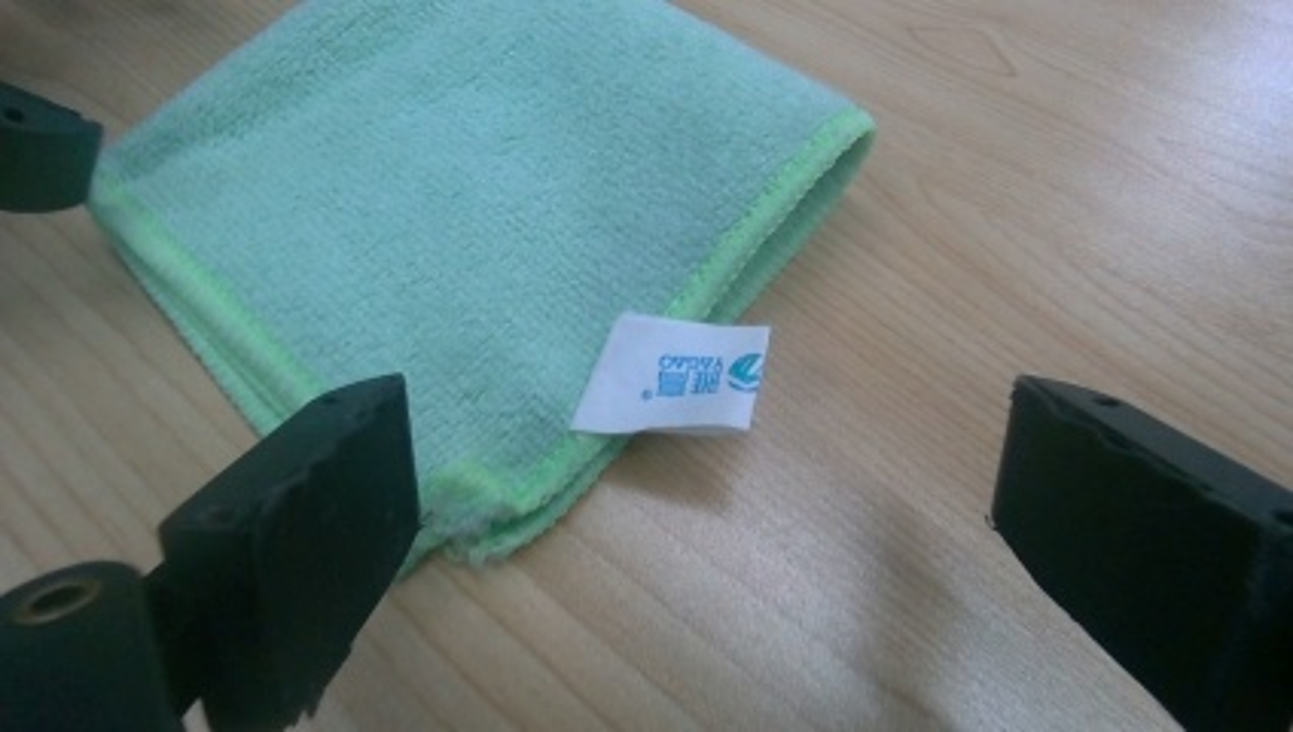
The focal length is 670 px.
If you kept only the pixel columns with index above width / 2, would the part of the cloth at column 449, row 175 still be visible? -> No
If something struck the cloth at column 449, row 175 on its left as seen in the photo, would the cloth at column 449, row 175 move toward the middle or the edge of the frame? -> The middle
